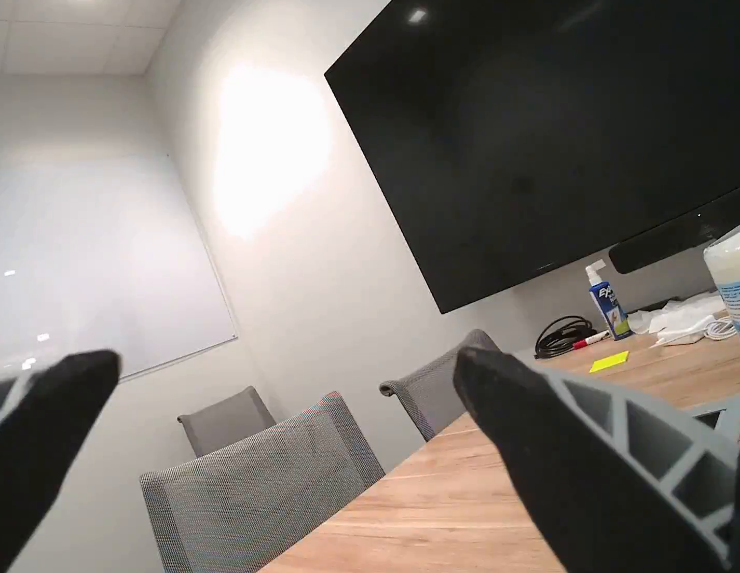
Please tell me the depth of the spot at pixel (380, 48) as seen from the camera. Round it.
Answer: Approx. 156 centimeters
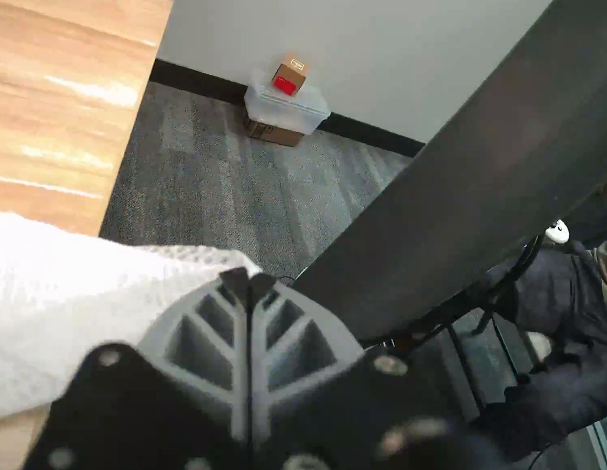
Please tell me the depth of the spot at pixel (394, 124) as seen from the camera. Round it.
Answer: Approx. 195 centimeters
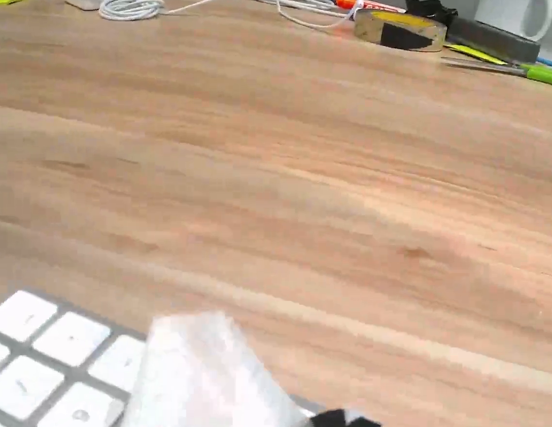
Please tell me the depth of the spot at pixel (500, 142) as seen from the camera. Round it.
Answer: Approx. 32 centimeters
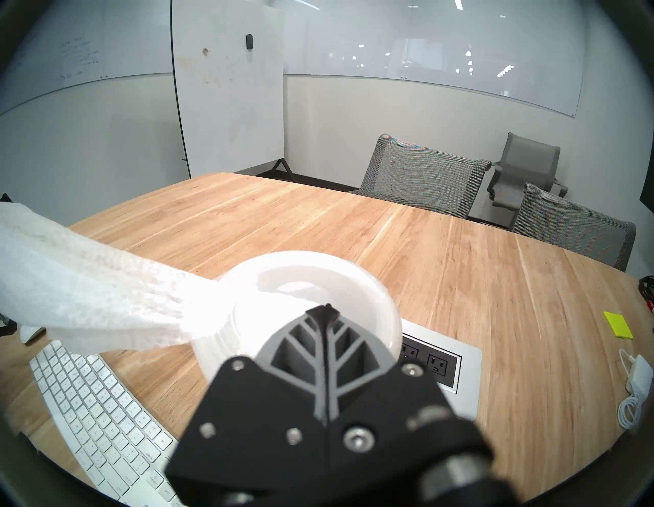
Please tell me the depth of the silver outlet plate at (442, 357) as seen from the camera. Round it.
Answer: Approx. 34 centimeters
